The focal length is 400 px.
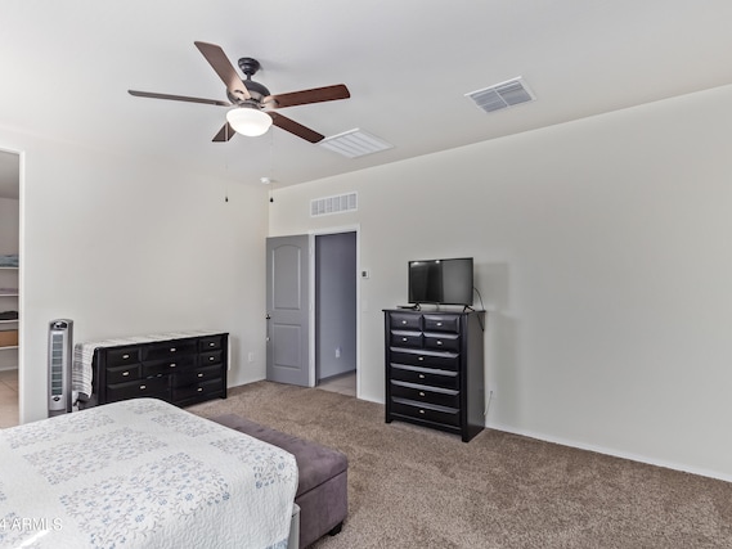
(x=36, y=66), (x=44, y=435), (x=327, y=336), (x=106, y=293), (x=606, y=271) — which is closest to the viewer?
(x=44, y=435)

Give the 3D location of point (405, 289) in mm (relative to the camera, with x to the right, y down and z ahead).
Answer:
(459, 175, 4539)

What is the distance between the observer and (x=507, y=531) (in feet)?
7.25

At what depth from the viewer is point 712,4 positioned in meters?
1.94

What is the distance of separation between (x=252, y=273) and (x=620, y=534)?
4.91 metres

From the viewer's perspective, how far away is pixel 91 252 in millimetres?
4243

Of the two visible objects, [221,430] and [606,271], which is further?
[606,271]

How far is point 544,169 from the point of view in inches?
139

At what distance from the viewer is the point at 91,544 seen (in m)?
1.26

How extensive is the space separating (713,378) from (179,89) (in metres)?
4.31

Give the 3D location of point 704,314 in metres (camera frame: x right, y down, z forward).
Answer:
(2.46, 0.29, 2.80)

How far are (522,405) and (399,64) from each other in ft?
9.93

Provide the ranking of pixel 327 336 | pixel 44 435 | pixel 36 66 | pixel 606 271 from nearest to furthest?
1. pixel 44 435
2. pixel 36 66
3. pixel 606 271
4. pixel 327 336

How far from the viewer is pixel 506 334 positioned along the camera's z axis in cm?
374

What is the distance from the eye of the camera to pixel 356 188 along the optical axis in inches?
197

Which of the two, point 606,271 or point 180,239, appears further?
point 180,239

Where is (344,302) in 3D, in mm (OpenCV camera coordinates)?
(-323, 429, 6110)

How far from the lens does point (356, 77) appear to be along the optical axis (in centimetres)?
272

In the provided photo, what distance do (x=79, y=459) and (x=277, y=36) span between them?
2.31m

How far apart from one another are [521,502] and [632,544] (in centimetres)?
61

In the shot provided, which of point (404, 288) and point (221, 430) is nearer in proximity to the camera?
point (221, 430)

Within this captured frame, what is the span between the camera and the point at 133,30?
88.7 inches

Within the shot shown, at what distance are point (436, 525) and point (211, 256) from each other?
4188 millimetres
